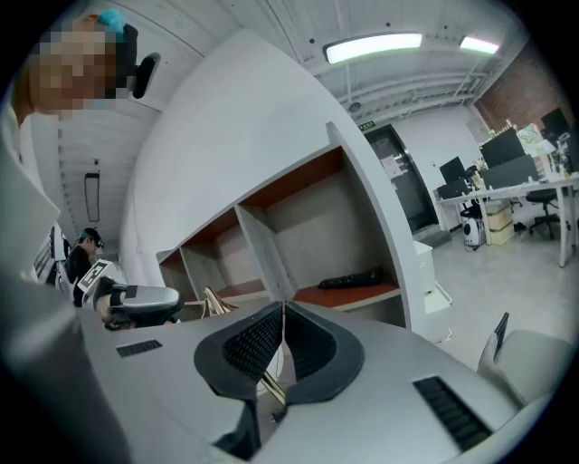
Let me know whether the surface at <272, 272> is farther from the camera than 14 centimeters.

Yes.

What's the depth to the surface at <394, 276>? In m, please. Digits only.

0.207

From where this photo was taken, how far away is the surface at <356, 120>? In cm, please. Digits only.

211.3

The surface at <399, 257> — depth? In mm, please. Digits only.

300

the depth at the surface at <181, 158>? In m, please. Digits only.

0.613

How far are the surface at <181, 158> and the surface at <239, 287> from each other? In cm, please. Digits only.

78.4

